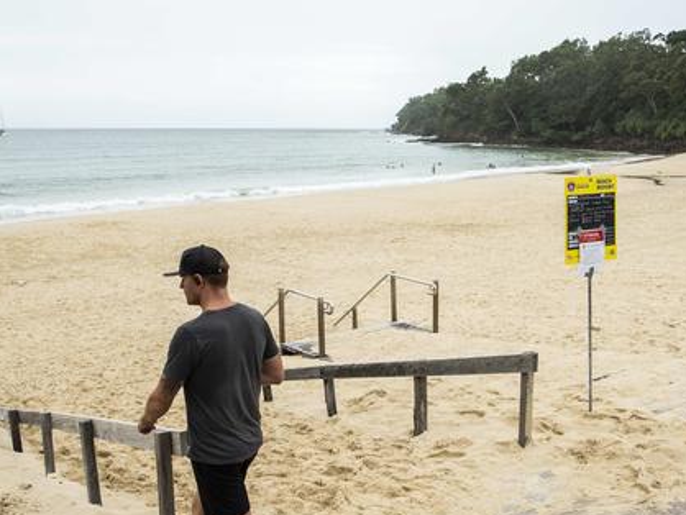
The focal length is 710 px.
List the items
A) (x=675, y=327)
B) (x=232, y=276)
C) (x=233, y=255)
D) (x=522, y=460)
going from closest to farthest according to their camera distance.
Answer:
(x=522, y=460)
(x=675, y=327)
(x=232, y=276)
(x=233, y=255)

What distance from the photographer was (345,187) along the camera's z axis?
44595mm

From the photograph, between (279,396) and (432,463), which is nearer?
(432,463)

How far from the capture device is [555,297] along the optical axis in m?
12.2

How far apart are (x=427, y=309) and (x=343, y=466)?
675cm

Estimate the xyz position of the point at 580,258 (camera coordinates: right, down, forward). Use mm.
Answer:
(2218, 12, 6543)

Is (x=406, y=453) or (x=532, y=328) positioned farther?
(x=532, y=328)

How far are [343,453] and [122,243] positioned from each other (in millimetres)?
17310

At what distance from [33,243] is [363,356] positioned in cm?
1638

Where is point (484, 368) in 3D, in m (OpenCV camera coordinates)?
(1.16, 0.91, 5.69)

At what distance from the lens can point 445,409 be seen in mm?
6679

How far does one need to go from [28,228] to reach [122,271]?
10.1m

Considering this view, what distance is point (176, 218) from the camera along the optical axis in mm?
27831

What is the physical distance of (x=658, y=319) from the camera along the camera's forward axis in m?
10.2

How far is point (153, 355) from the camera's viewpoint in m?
10.3

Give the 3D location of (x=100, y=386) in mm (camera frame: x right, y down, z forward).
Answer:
(-3068, 1642, 8968)

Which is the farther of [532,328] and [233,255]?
[233,255]

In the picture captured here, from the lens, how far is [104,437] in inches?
187

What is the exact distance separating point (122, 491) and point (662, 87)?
86.0 m

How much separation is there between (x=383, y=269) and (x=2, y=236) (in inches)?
551

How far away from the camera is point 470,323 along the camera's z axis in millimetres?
10838

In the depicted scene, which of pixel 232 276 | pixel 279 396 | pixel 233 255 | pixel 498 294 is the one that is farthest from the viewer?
pixel 233 255

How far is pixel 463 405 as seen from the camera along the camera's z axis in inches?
264
